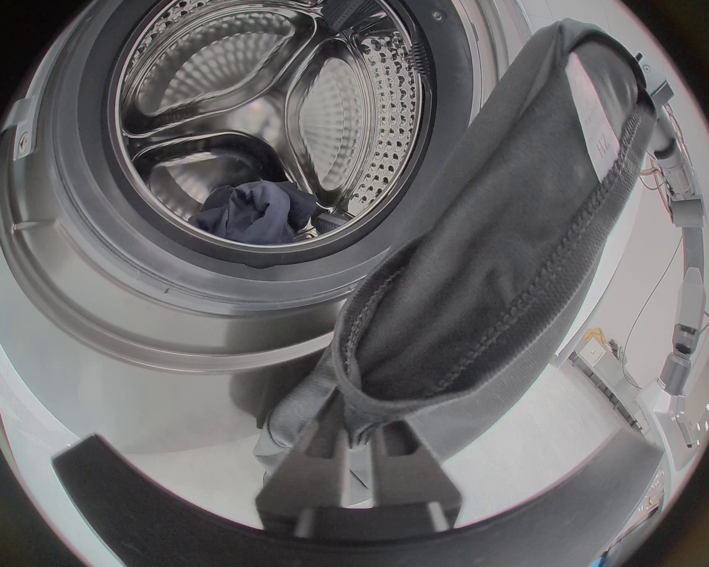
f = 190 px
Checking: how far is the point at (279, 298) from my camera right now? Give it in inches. 5.5in
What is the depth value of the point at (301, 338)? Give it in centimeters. 18.1cm
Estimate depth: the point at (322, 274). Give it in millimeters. 160mm
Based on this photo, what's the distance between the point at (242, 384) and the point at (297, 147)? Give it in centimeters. 38.8cm
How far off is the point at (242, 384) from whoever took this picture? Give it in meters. 0.161m
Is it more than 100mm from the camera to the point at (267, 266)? Yes
